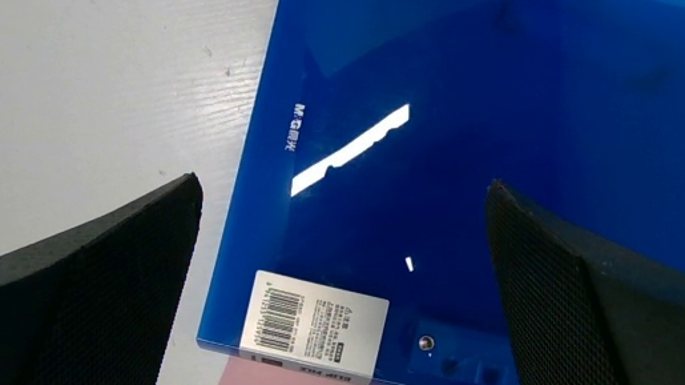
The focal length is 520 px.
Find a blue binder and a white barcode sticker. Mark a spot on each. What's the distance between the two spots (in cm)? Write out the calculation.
Blue binder: pixel (439, 64), depth ≈ 27.5 cm
White barcode sticker: pixel (303, 327), depth ≈ 26.6 cm
Difference across the image ≈ 15.3 cm
Depth difference = 27.5 - 26.6 = 0.9 cm
Straight-line distance = √(difference across the image² + depth difference²) = √(15.3² + 0.9²) = 15.3 cm
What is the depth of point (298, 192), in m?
0.273
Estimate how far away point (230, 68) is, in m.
0.281
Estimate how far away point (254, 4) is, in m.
0.280
